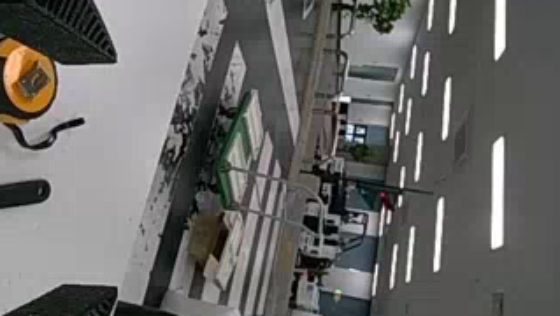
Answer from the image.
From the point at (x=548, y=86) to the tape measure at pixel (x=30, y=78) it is 4.37 meters.
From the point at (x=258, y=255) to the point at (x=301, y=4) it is 3.78 meters.
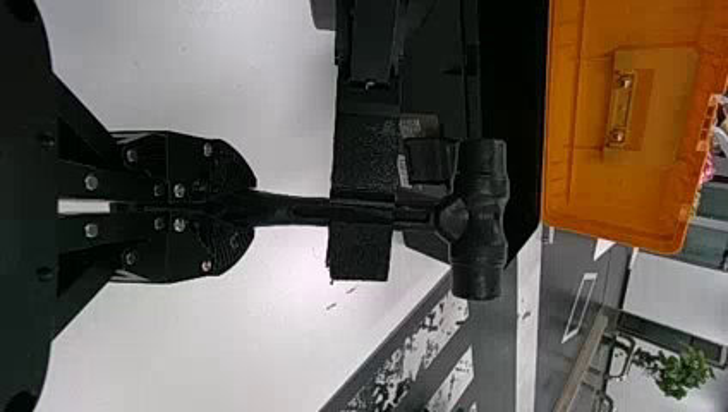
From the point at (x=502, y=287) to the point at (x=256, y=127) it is 3.07 meters.
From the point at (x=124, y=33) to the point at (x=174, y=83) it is 0.05 meters.
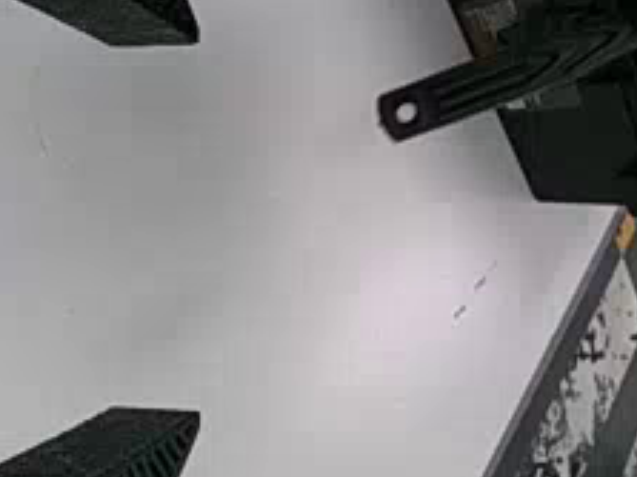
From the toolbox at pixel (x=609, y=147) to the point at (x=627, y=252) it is 2.18 meters.
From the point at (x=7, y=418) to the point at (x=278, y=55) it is 0.25 meters.
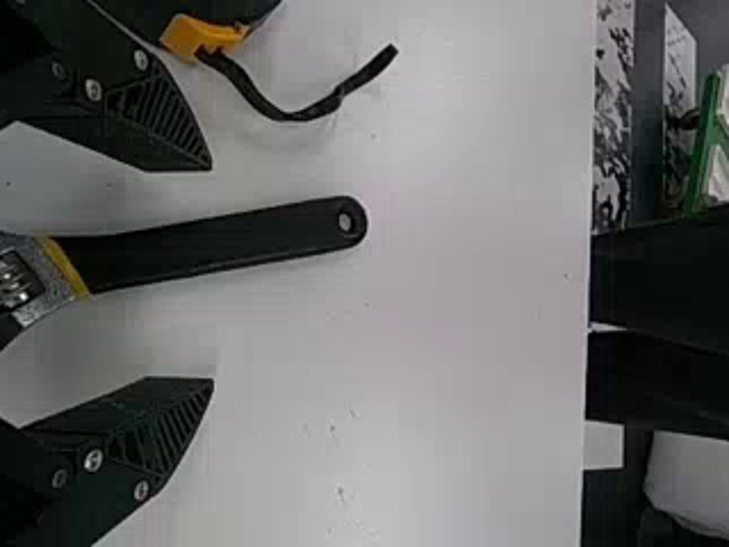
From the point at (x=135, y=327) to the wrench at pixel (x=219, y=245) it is 0.04 meters.
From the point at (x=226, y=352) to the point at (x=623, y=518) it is 2.11 meters.
